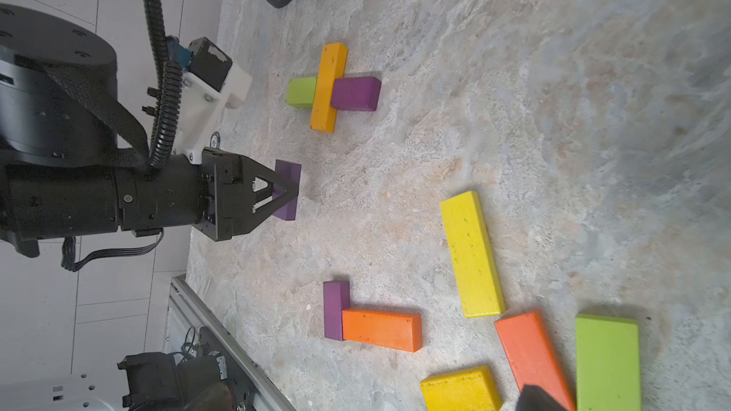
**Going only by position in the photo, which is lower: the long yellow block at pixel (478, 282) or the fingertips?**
the fingertips

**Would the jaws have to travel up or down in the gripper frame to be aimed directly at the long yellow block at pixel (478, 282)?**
down

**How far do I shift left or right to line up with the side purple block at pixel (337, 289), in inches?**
left by 1.6 inches

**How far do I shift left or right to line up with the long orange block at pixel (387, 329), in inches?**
right by 0.5 inches

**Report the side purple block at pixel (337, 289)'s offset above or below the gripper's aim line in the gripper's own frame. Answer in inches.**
down by 4.5 inches

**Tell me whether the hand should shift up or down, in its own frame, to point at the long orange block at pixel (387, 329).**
down

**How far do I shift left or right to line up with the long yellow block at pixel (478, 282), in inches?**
right by 3.1 inches

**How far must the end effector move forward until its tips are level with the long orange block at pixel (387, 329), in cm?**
approx. 15.0 centimeters

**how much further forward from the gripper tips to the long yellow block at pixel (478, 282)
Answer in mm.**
approx. 125 millimeters

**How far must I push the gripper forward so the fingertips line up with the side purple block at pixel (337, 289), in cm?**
approx. 20.3 centimeters

